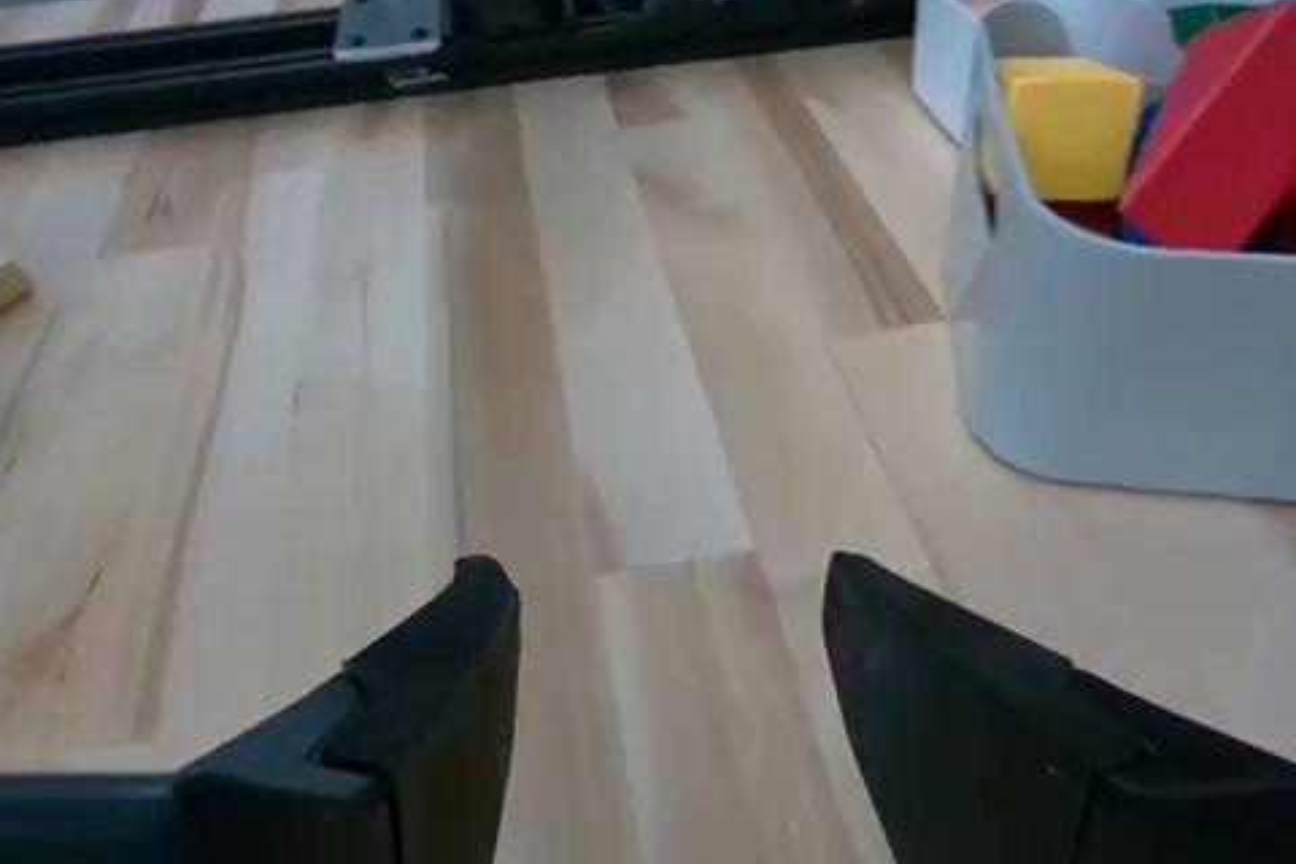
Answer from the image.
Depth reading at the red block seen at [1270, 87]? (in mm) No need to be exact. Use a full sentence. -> The z-distance from the camera to the red block seen at [1270, 87] is 196 millimetres.
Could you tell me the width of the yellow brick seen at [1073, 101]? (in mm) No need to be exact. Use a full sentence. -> In reality, the yellow brick seen at [1073, 101] is 28 millimetres wide.
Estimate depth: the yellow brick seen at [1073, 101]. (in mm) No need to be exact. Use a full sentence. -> From the lens, the yellow brick seen at [1073, 101] is about 225 millimetres away.
